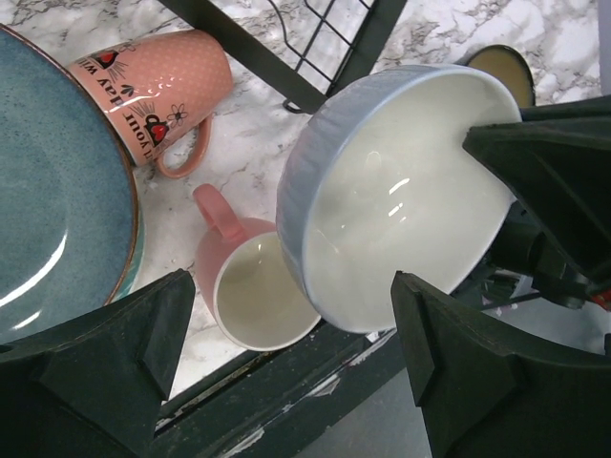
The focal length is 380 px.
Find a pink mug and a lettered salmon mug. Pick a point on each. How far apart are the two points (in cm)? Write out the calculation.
Pink mug: at (255, 301), depth ≈ 29.9 cm
Lettered salmon mug: at (158, 86), depth ≈ 21.9 cm
Difference in the image plane ≈ 14.8 cm
Depth difference = 29.9 − 21.9 = 8.0 cm
Total distance = √(difference in the image plane² + depth difference²) = √(14.8² + 8.0²) = 16.8 cm
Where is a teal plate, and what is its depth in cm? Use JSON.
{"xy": [69, 204], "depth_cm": 23.0}
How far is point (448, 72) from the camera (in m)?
0.126
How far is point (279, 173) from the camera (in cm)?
33.6
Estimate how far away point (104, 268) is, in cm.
23.9
